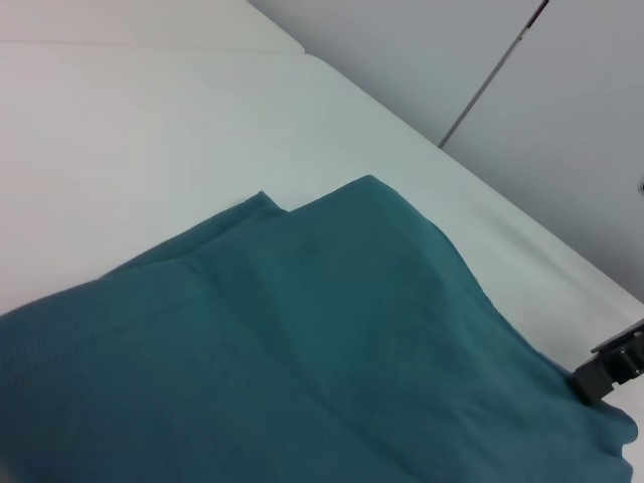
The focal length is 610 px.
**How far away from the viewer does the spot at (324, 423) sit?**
roughly 273 mm

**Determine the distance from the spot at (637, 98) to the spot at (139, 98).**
roughly 516 mm

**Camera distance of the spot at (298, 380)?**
roughly 285 mm

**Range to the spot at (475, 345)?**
roughly 381 mm

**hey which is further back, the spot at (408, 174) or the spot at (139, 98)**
the spot at (408, 174)

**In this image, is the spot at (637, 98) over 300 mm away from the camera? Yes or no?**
yes

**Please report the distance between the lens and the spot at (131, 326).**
roughly 255 mm

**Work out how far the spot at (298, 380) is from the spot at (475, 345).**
roughly 144 mm

